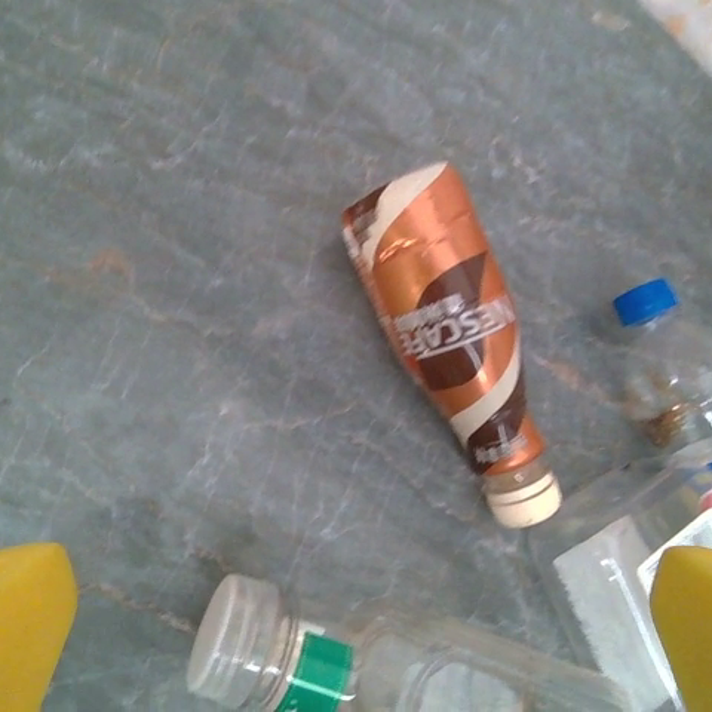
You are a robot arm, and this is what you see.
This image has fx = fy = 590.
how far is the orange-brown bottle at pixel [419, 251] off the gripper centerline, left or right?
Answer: 2.3cm to the right
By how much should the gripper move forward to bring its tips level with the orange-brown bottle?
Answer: 16.8cm
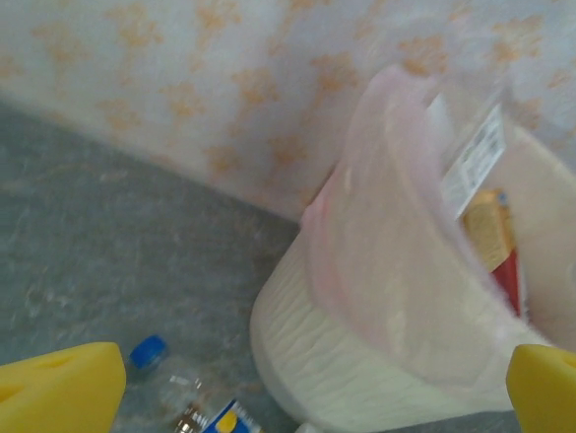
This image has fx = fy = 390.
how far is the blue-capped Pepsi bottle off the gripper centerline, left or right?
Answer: 9.3cm to the left
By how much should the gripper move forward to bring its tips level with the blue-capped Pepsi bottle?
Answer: 15.4cm
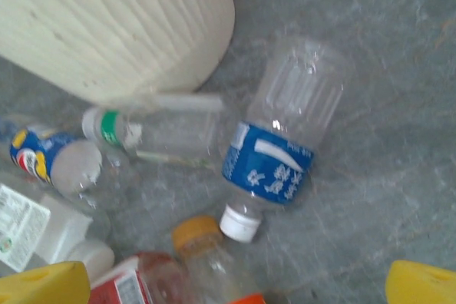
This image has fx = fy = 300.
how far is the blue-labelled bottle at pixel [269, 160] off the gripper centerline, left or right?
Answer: 2.3cm to the right
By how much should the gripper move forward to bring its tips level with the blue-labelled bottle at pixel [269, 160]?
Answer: 12.6cm
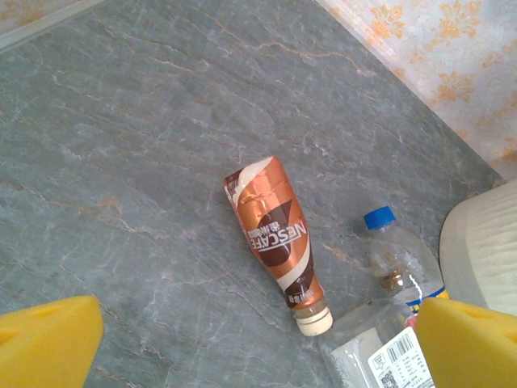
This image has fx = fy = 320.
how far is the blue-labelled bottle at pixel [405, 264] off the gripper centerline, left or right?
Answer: 15.2cm to the right
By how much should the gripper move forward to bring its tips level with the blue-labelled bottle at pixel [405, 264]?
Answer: 19.7cm
